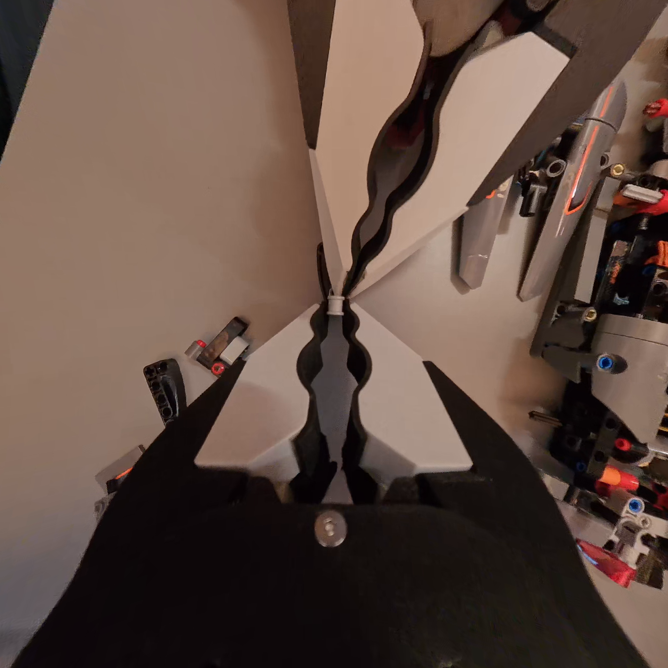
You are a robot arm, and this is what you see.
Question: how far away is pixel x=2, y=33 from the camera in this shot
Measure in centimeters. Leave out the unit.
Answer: 20.1

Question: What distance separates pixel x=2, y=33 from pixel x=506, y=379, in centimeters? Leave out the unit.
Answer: 41.5

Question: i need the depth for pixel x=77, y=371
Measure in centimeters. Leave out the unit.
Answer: 16.3

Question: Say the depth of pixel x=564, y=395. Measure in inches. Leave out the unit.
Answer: 6.1

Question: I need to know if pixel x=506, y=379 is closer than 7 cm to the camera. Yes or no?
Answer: No

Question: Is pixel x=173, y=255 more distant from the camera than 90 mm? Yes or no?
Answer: Yes

